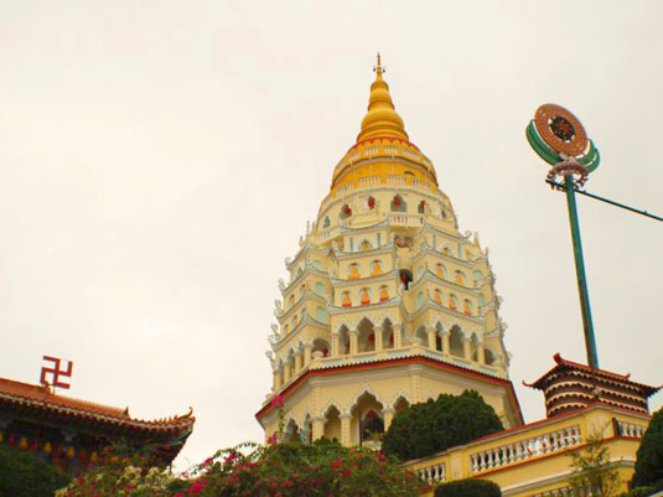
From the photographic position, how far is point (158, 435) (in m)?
28.5

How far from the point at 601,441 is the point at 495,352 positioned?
2683cm

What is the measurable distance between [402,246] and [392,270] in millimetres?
3405

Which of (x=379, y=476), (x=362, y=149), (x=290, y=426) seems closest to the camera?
(x=379, y=476)

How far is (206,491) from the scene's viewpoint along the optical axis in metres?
20.6

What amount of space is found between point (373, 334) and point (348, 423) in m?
6.28

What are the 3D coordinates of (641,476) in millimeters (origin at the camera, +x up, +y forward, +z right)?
(-4876, 20698, 6625)

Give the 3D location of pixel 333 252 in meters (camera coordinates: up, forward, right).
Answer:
(-0.19, 50.37, 0.13)

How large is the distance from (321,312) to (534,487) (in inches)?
1034

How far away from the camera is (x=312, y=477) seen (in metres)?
20.3

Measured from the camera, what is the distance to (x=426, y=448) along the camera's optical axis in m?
29.7

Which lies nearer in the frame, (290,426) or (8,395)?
(8,395)

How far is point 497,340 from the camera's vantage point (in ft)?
160

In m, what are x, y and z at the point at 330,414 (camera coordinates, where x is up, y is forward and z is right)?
(-7.56, 44.09, -0.06)

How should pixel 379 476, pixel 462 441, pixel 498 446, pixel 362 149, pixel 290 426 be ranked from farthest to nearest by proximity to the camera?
pixel 362 149 > pixel 290 426 > pixel 462 441 > pixel 498 446 > pixel 379 476

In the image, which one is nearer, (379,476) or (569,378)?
(379,476)

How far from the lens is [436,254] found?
4933cm

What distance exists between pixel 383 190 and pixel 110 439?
2733 centimetres

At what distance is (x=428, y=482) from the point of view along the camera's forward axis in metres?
25.2

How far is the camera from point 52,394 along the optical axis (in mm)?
31373

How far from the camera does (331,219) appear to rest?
5319cm

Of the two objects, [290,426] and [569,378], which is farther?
[290,426]

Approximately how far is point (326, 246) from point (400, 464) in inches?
1057
